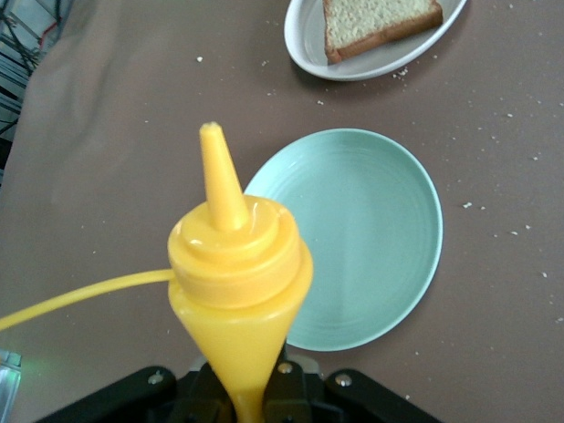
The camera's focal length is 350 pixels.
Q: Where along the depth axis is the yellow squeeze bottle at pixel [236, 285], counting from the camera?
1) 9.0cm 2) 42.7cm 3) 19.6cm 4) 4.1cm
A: 1
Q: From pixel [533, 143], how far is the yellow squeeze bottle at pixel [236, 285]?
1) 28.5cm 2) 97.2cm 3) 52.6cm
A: 1
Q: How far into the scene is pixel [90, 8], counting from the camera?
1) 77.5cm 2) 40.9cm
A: 1
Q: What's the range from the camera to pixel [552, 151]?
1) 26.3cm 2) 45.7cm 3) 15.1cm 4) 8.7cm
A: 1
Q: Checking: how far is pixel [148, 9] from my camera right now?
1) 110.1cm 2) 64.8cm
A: 2
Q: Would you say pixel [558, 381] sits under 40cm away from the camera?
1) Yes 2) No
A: 1
